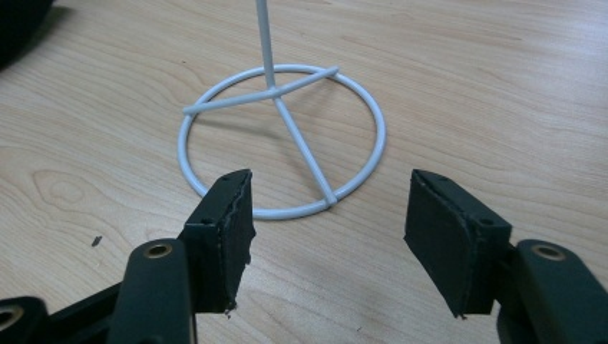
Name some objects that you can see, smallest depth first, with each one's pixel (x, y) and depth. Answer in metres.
1. black object: [545, 293]; 0.067 m
2. black object: [165, 283]; 0.071 m
3. white wire stand: [204, 103]; 0.214 m

